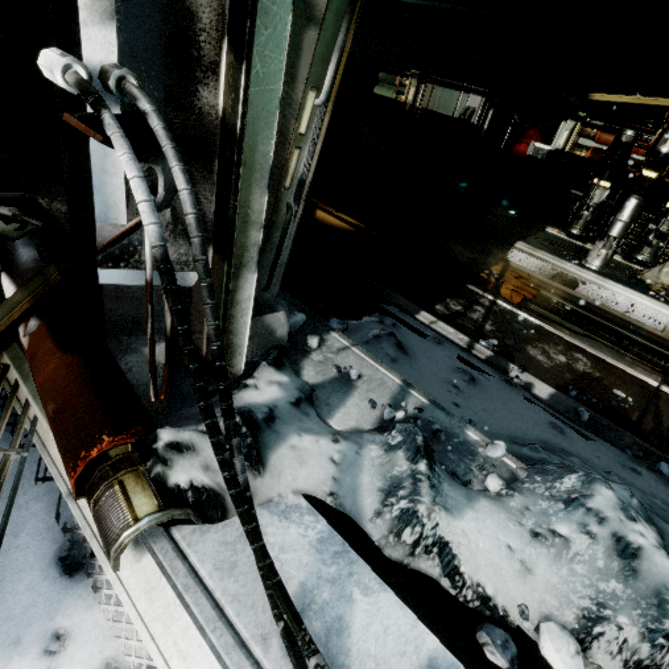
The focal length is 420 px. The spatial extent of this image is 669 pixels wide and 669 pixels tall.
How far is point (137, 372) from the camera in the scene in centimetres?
213

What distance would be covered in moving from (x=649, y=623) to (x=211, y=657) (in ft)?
5.08

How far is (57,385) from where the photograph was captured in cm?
185

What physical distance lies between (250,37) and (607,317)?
21.2 feet

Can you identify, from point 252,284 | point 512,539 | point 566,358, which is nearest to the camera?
point 512,539

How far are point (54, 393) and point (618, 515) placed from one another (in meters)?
2.51

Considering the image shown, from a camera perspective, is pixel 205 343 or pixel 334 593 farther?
pixel 205 343

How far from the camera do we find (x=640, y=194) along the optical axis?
20.6 ft

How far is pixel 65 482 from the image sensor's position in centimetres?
175

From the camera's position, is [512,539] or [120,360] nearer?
[512,539]

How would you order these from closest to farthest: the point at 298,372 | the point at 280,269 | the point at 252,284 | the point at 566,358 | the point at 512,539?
the point at 512,539 → the point at 252,284 → the point at 280,269 → the point at 298,372 → the point at 566,358

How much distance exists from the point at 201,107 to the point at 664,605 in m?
2.72

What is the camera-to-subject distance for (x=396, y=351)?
376 cm

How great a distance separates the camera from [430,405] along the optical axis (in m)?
2.61

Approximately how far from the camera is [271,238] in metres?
2.14

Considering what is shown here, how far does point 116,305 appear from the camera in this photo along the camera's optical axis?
226 centimetres

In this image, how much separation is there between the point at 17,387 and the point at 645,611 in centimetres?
289

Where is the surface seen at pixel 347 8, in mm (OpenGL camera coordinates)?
(50, 1166, -1617)

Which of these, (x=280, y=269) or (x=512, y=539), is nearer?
(x=512, y=539)

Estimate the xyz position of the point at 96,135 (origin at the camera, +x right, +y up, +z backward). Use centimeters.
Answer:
(-63, 53, -119)

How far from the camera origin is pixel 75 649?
4.38ft

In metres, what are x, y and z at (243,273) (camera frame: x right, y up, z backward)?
(-0.43, 0.28, -2.06)

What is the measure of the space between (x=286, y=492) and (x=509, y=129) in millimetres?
11021
